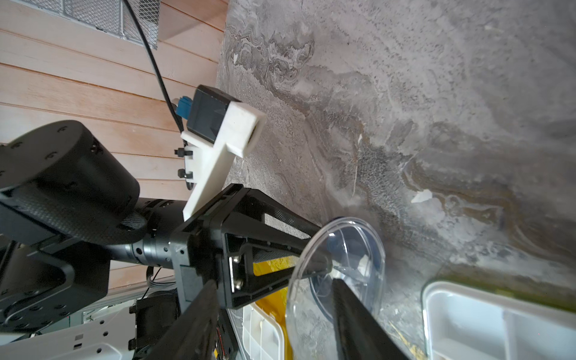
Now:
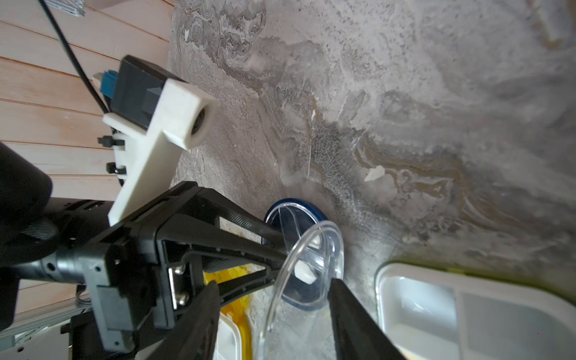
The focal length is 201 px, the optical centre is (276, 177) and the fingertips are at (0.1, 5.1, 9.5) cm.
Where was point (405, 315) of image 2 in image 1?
[453, 330]
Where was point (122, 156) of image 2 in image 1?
[190, 164]
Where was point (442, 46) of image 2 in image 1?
[492, 85]
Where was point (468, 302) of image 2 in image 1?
[518, 323]
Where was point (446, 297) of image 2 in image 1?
[495, 317]
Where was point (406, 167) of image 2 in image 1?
[454, 193]
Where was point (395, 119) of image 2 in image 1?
[443, 148]
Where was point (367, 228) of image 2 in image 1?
[413, 246]
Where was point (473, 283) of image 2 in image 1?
[523, 306]
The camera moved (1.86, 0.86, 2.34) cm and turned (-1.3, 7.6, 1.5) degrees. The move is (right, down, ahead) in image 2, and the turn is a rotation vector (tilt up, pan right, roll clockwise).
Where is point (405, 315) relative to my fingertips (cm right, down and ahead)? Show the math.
Match in image 1: (453, 330)
Lens distortion: small, but non-square pixels can throw off triangulation
Depth ≈ 11.2 cm
Right of the camera ≈ 7.2 cm
Down from the camera ≈ 7.2 cm
From the fingertips = (right, down, depth) − fingertips = (7.2, 7.2, 11.2) − (0.1, 5.1, 9.5) = (7.1, 2.1, 1.7) cm
Between the fingers? no
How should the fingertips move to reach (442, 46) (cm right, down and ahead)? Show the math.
Match in image 1: (492, 85)
Lens distortion: small
With the camera's turn undone = (492, 85) rotated by (1.3, -7.6, -1.5) degrees = (441, 86)
Shift in y = 86 − 46 = 40 px
Pixels from centre = 86 − 177 = -91 px
Depth = (focal length × move down − pixels from centre × move ahead) ÷ shift = (201 × 0.86 − (-91) × 2.34) ÷ 40 = (172.86 − (-212.94)) ÷ 40 = 385.8 ÷ 40 = 9.6 cm
Right of the camera ≈ 8.0 cm
Down from the camera ≈ -5.9 cm
From the fingertips = (right, down, depth) − fingertips = (8.0, -5.9, 9.6) − (0.1, 5.1, 9.5) = (7.9, -11.0, 0.1) cm
Between the fingers? no
